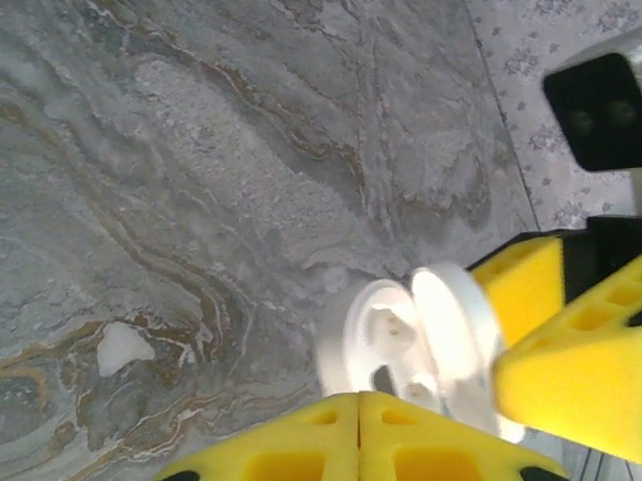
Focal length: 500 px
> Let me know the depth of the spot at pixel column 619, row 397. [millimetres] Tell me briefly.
The spot at pixel column 619, row 397 sits about 112 mm away.
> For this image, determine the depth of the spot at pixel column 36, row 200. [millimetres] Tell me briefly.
Around 175 mm.
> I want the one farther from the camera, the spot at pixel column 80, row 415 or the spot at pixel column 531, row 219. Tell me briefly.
The spot at pixel column 531, row 219, I'd say.
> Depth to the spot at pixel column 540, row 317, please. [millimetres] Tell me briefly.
Around 176 mm.
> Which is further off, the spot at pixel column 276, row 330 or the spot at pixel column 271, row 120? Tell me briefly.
I think the spot at pixel column 271, row 120.
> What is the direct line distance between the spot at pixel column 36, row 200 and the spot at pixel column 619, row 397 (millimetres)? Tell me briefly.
It's about 187 mm.
